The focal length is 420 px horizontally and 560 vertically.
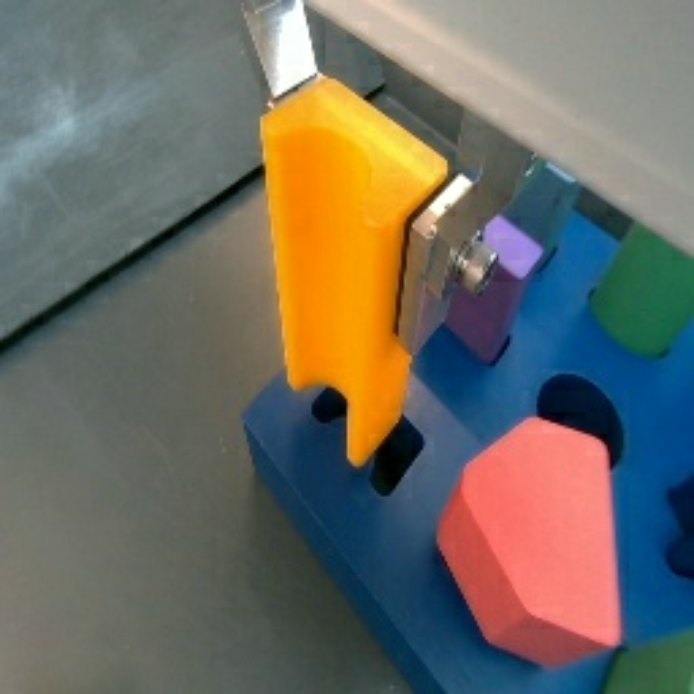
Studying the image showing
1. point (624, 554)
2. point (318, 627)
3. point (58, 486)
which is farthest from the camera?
point (58, 486)

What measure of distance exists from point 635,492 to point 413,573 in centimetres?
11.1

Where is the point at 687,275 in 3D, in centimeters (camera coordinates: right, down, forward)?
(16.4, -2.5, 19.7)

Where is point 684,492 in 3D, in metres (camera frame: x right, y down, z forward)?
(0.154, 0.048, 0.187)

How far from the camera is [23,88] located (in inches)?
11.09

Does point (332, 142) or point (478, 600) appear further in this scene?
point (478, 600)

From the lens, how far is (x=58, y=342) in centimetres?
28.5

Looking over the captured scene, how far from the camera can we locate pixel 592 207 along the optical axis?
0.990ft

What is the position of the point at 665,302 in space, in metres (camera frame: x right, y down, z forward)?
(0.163, -0.017, 0.209)

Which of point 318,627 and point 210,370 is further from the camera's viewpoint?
point 210,370

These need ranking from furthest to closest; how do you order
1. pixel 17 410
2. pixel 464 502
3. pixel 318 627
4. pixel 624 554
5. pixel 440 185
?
1. pixel 17 410
2. pixel 318 627
3. pixel 624 554
4. pixel 464 502
5. pixel 440 185

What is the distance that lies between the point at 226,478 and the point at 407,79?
1.056 feet

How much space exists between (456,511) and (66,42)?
342 millimetres

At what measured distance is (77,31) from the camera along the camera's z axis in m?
0.297

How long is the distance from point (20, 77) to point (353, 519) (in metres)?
0.308

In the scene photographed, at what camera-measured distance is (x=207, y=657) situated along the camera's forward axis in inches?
8.13

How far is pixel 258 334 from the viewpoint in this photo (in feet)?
0.961

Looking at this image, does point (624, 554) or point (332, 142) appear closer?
point (332, 142)

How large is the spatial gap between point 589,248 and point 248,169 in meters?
0.260

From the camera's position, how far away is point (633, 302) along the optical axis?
21.9 cm

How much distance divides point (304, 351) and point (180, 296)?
0.534ft

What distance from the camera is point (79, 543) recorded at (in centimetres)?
22.9

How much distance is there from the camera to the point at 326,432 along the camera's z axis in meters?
0.206
